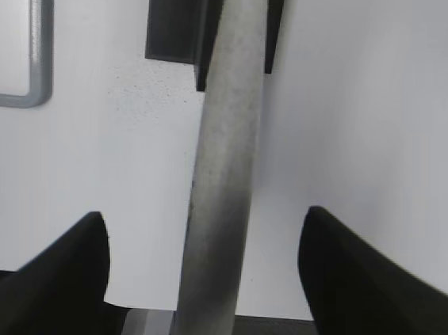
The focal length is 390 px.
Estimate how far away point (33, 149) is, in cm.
25.1
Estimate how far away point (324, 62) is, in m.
0.243
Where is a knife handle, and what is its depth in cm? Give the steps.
Location: (221, 166)
Edges: (195, 163), (252, 171)
Size in the image = sqrt((252 - 195)^2 + (171 - 163)^2) = 58 px
Real size ≈ 1.7 cm
Distance = focal length * real size / size in the image = 390 * 1.7 / 58 = 11.4 cm
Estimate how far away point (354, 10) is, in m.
0.234
